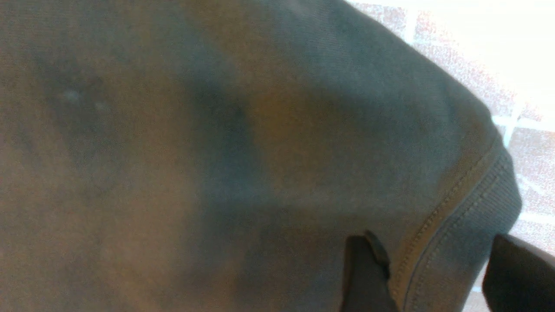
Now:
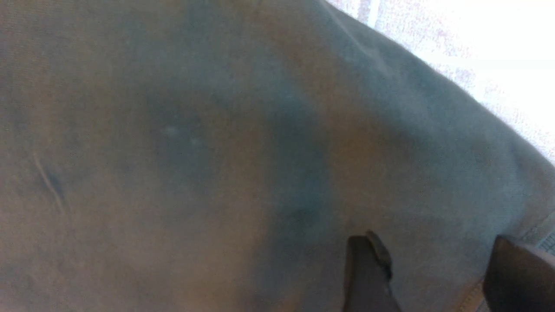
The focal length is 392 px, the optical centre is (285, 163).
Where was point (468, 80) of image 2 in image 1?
[397, 21]
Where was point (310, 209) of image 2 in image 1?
[242, 173]
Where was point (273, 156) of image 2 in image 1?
[196, 118]
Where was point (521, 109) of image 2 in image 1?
[454, 48]
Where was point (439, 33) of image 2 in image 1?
out of view
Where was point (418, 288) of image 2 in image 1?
hidden
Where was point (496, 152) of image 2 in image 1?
[428, 95]
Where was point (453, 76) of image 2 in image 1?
[382, 17]
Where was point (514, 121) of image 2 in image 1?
[447, 62]
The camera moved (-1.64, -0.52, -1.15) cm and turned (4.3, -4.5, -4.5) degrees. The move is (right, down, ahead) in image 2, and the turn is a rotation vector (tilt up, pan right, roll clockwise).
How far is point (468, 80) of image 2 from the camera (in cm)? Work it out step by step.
In image 1: (397, 21)
Lens distortion: small
Without the rotation = (397, 21) rotated by (-4.3, 4.5, 4.5) degrees = (438, 60)
Shift in x = 438 - 468 = -30 px
Pixels from centre = 438 - 285 = 153 px
Depth = (focal length * move right - pixels from centre * move ahead) / shift = (392 * (-1.64) - 153 * (-1.15)) / (-30) = (-642.88 - (-175.95)) / (-30) = -466.93 / (-30) = 15.6 cm
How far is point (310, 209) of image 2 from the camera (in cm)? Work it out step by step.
In image 1: (242, 173)
Lens distortion: small
Without the rotation = (242, 173) rotated by (-4.3, 4.5, 4.5) degrees = (271, 200)
Shift in x = 271 - 310 = -39 px
Pixels from centre = 271 - 285 = -14 px
Depth = (focal length * move right - pixels from centre * move ahead) / shift = (392 * (-1.64) - (-14) * (-1.15)) / (-39) = (-642.88 - 16.1) / (-39) = -658.98 / (-39) = 16.9 cm
